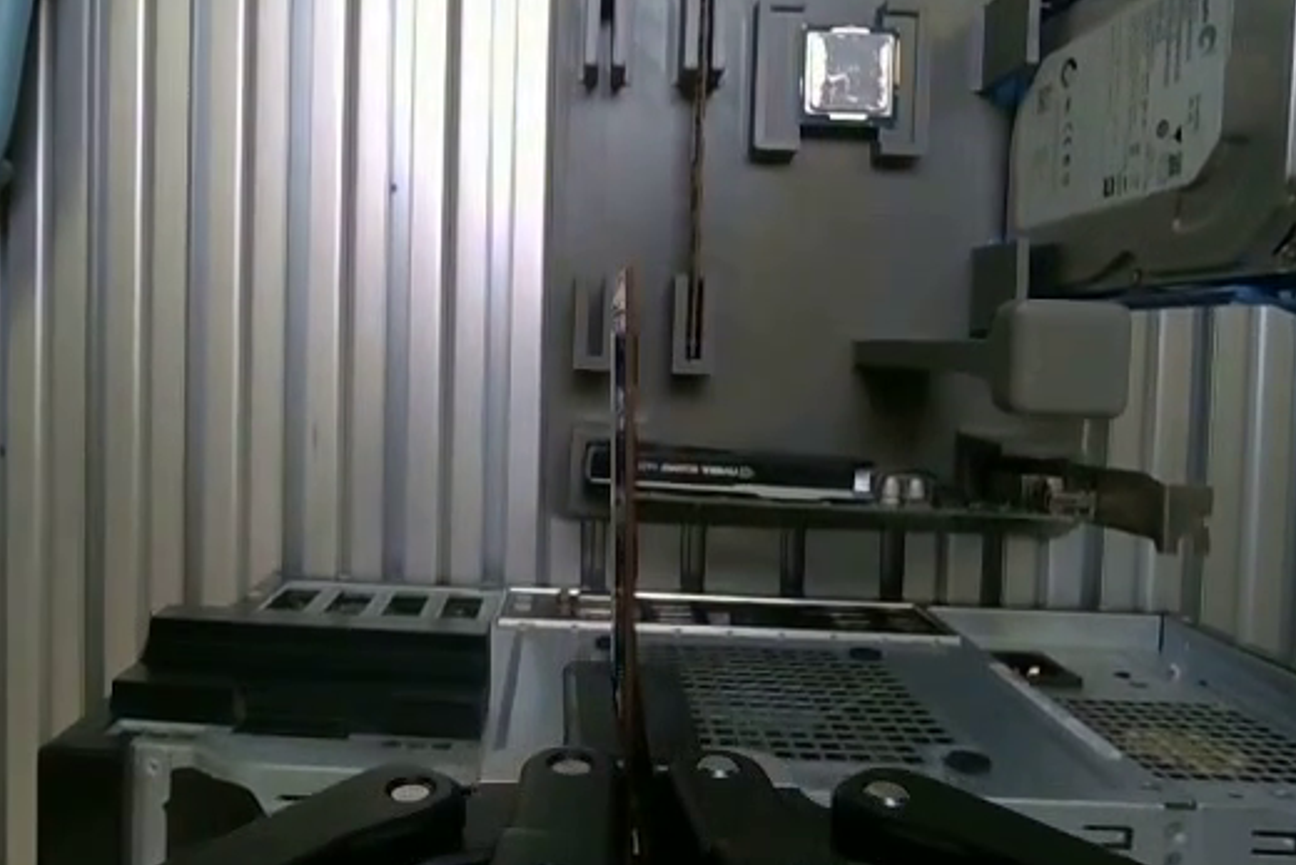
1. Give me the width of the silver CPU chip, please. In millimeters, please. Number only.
33
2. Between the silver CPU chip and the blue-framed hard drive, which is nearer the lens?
blue-framed hard drive
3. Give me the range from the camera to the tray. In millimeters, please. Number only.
376
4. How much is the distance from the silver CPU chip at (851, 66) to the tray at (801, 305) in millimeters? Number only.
89
